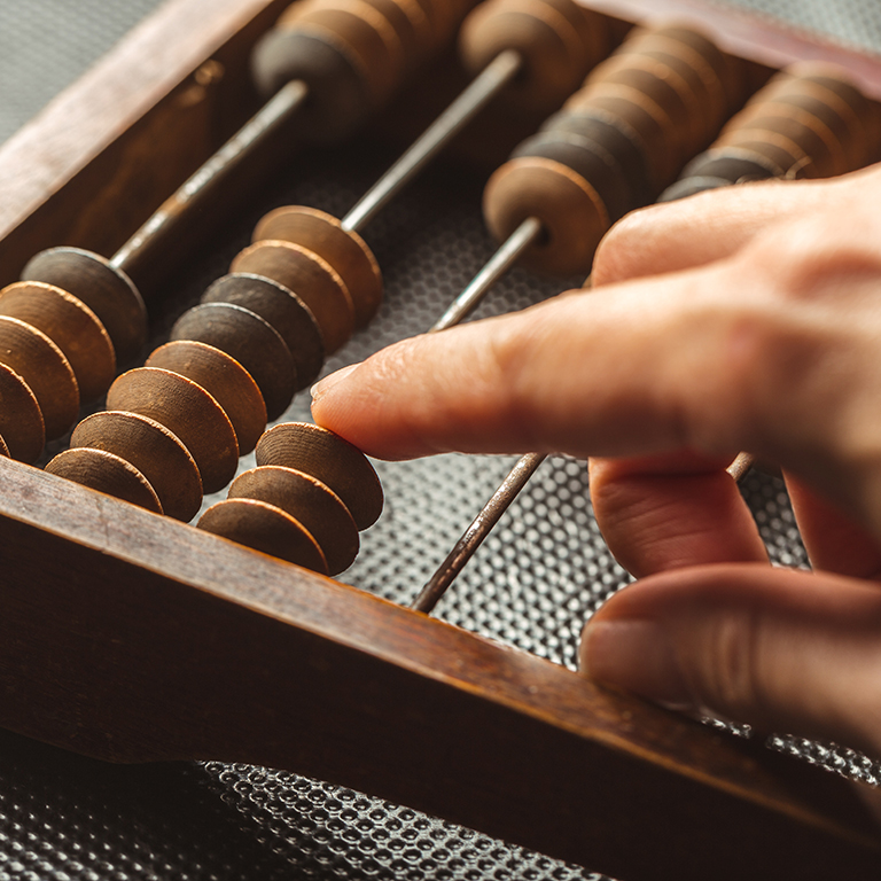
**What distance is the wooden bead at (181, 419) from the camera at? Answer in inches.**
I'd say 8.3 inches.

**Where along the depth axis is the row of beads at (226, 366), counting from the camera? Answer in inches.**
Looks like 8.6 inches.

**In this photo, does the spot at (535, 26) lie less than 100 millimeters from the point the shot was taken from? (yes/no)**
no

